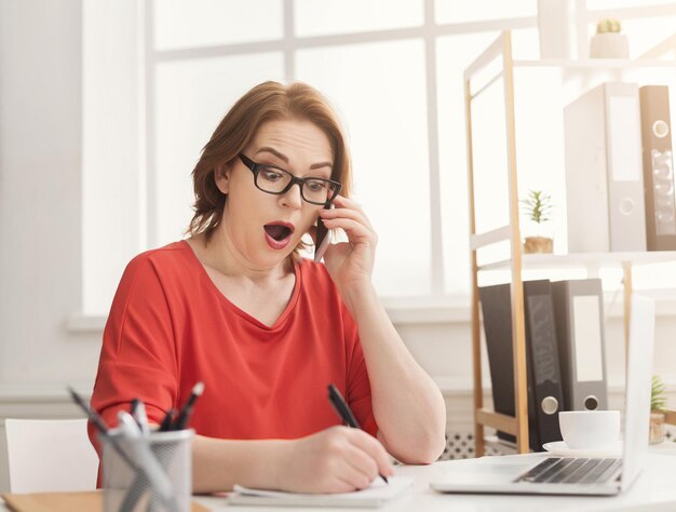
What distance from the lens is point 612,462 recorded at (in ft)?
4.22

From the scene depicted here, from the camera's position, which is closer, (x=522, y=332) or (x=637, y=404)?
(x=637, y=404)

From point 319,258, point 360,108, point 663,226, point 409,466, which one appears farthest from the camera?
point 360,108

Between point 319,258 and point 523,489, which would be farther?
point 319,258

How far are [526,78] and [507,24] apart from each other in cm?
22

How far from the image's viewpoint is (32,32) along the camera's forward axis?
9.38 ft

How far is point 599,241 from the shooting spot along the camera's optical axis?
7.02ft

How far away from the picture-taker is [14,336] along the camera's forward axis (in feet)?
9.26

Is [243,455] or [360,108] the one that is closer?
[243,455]

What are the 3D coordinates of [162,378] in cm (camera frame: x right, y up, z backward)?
(-28, -20, -140)

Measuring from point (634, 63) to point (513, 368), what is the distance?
0.81 meters

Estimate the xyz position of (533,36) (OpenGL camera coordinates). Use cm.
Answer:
(63, 70, -281)

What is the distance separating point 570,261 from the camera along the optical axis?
2109mm

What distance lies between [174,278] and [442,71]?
1563 millimetres

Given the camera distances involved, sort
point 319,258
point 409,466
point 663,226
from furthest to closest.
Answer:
1. point 663,226
2. point 319,258
3. point 409,466

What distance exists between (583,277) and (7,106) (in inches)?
75.6

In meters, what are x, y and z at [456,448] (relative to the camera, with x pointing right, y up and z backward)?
(0.34, -0.56, -2.55)

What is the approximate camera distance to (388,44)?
2.92 metres

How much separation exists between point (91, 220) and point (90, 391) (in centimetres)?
57

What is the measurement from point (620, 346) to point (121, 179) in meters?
1.69

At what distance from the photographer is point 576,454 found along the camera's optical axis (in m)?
1.43

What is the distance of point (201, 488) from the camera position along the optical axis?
1.18 meters

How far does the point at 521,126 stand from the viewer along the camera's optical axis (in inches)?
108
